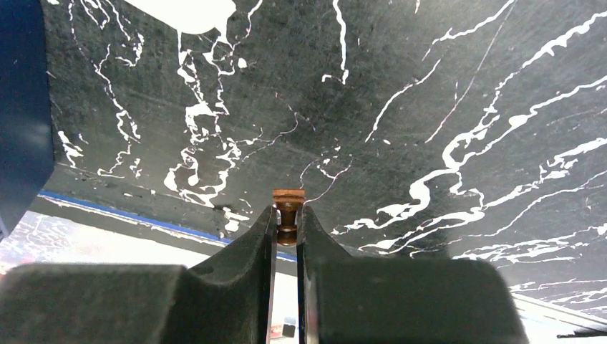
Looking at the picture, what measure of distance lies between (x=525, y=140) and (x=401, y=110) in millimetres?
62

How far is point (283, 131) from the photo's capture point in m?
0.161

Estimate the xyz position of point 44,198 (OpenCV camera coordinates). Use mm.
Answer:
(-226, 20, 266)

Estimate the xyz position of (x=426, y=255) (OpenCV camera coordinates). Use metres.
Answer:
(0.109, 0.072, 0.277)

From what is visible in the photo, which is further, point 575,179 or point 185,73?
point 575,179

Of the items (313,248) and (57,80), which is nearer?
(313,248)

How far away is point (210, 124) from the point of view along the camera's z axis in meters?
0.163

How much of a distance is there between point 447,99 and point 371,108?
0.032 metres

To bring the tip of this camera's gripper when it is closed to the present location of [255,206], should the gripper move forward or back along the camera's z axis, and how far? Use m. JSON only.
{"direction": "forward", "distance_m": 0.086}

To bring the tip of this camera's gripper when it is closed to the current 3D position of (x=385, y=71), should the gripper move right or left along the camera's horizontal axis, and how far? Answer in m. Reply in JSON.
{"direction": "right", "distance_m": 0.040}

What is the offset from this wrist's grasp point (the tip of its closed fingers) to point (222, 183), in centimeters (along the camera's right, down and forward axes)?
(-4.8, -1.2, 6.4)

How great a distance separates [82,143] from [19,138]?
45 millimetres

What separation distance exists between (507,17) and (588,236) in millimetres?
198

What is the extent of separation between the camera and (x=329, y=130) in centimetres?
15.7

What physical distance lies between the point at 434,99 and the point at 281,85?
0.066 m

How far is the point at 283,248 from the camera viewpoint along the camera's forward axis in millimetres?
304

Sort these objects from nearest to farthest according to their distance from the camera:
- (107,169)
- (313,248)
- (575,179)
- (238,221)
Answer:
(313,248) → (575,179) → (107,169) → (238,221)

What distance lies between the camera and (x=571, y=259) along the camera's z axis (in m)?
0.247

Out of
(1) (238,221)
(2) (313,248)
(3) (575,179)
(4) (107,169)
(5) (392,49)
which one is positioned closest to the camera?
(2) (313,248)

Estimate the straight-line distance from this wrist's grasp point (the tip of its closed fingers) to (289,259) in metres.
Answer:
0.191

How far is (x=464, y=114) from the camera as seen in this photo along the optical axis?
138 mm

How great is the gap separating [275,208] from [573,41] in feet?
0.416

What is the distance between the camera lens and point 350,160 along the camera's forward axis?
175 mm

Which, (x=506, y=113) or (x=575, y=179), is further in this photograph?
(x=575, y=179)

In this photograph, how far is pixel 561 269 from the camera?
268mm

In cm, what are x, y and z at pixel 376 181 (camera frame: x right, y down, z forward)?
(4.4, 0.4, 18.9)

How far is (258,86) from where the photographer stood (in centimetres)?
13.8
